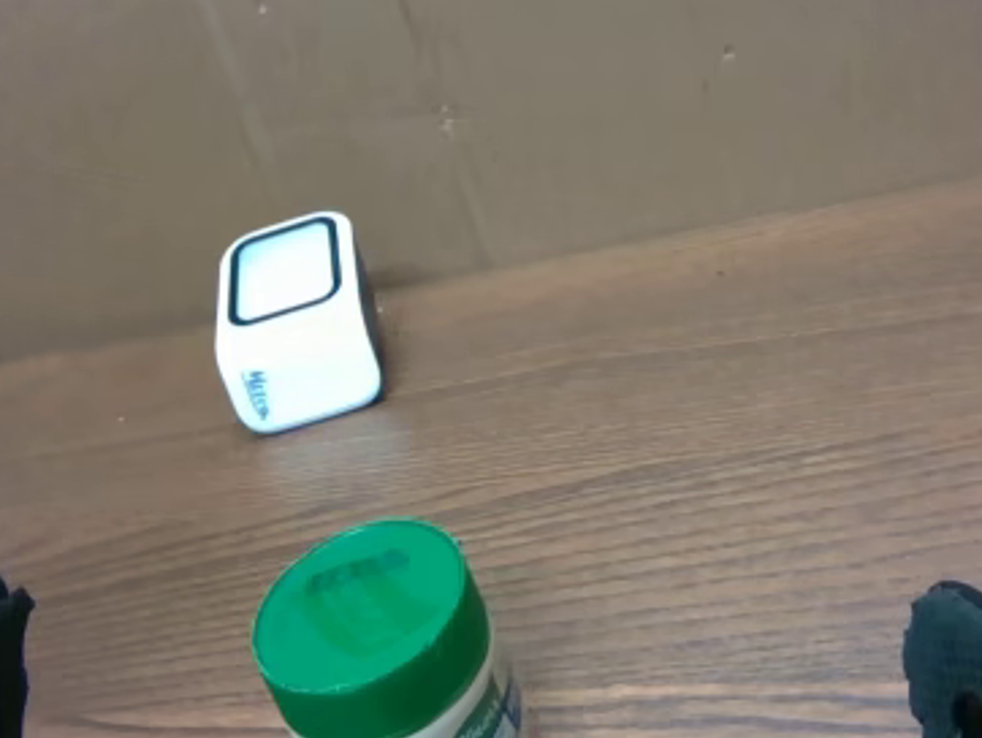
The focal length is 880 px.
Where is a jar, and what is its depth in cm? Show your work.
Position in the image: (378, 655)
Endpoints: (289, 725), (495, 635)
Span in pixels = sqrt((495 - 289)^2 + (725 - 635)^2) = 225 px
Actual span: about 6.1 cm
Distance from the camera = focal length * actual span / span in pixels = 880 * 6.1 / 225 = 23.9 cm
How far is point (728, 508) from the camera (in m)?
0.365
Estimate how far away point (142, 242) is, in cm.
70.9
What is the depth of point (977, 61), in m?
0.541
